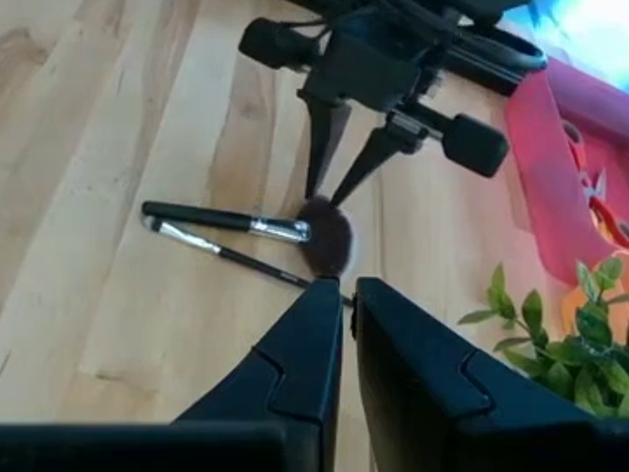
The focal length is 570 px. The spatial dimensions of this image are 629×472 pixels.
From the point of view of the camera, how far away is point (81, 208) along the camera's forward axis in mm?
350

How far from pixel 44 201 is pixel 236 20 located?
0.271 metres

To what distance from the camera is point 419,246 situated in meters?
0.462

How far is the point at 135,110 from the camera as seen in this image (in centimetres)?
41.0

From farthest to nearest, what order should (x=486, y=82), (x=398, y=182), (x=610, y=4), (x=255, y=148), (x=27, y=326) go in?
(x=610, y=4) → (x=486, y=82) → (x=398, y=182) → (x=255, y=148) → (x=27, y=326)

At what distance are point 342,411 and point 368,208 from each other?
0.171 metres

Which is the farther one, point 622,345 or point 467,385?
point 622,345

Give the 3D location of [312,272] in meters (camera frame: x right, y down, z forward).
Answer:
(-0.002, 0.025, 0.401)

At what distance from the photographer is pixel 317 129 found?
0.382 m

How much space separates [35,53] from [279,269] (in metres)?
0.235

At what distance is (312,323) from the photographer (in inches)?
3.32

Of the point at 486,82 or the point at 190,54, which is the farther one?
the point at 486,82

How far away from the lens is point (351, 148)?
1.616ft

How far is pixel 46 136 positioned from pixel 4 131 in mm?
25

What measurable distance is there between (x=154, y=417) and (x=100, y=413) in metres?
0.028

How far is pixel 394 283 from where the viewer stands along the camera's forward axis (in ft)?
1.408

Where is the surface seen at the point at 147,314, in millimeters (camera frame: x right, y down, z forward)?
(-98, 45, 332)

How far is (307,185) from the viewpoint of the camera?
40.6 cm

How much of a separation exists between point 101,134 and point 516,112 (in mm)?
442

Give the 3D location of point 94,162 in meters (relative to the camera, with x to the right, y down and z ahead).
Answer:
(-0.145, -0.048, 0.371)

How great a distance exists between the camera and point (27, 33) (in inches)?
15.98

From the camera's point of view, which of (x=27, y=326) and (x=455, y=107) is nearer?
(x=27, y=326)

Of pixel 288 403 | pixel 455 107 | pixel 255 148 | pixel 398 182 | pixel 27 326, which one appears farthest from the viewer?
pixel 455 107
